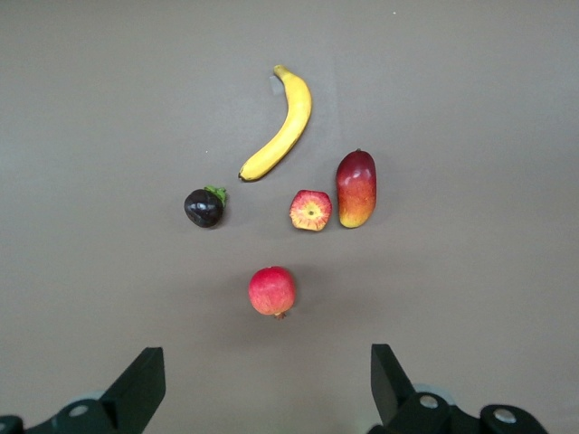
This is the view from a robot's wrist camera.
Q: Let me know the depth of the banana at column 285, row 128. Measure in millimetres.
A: 547 millimetres.
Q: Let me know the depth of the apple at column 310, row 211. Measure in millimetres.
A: 532 millimetres.
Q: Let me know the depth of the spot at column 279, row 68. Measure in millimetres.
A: 553 millimetres.
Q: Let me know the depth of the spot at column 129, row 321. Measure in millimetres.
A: 620 millimetres.
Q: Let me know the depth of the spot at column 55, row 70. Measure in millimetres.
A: 564 millimetres.
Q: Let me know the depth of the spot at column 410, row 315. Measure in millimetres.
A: 615 millimetres.
